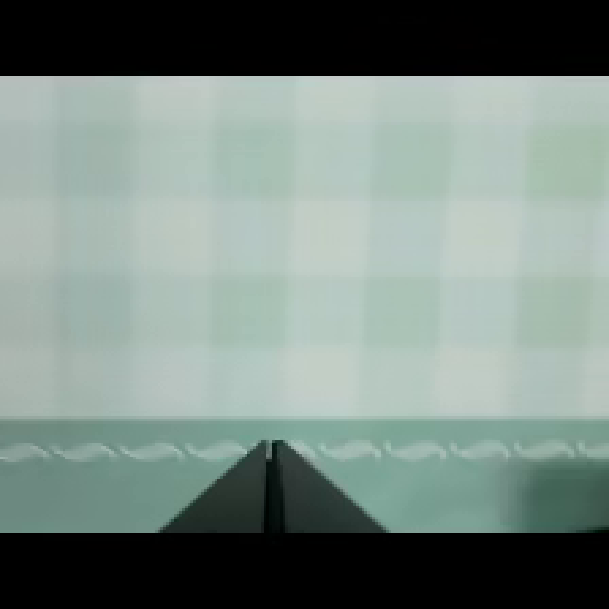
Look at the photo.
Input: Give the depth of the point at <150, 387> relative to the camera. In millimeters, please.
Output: 335 mm
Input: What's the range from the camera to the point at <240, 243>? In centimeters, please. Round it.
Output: 33 cm
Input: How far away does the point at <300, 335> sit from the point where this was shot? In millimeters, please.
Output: 335 mm
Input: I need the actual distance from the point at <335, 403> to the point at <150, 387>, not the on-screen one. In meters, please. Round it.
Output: 0.10 m
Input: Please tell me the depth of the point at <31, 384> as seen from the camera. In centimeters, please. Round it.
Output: 33 cm
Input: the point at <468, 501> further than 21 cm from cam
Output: Yes
